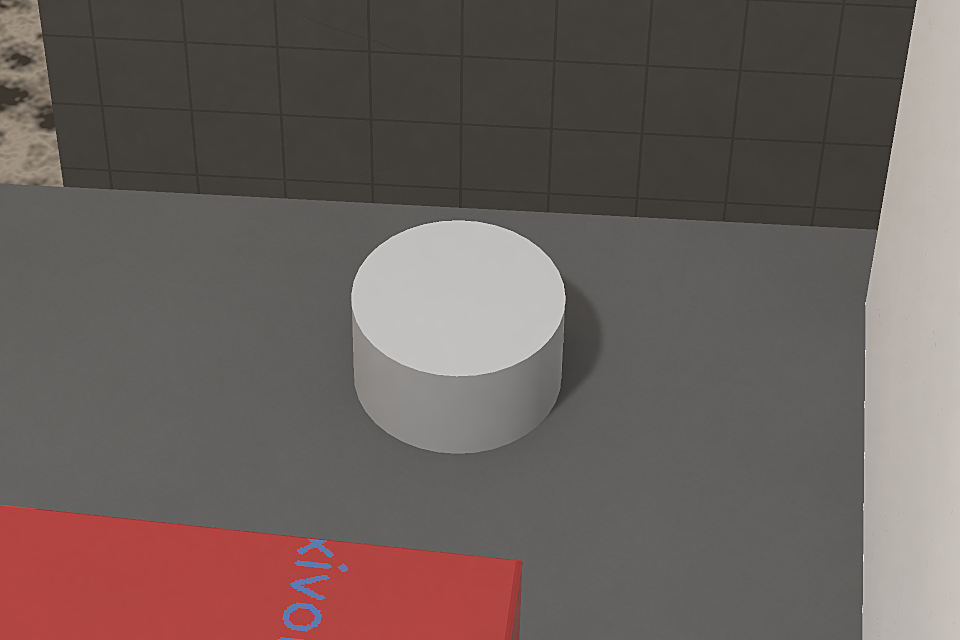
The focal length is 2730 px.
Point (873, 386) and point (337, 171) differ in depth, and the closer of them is point (873, 386).
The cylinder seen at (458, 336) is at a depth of 19.0in.
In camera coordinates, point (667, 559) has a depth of 18.7in.
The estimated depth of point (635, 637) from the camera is 18.3in.
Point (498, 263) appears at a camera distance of 19.5in.
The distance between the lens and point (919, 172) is 17.0in.
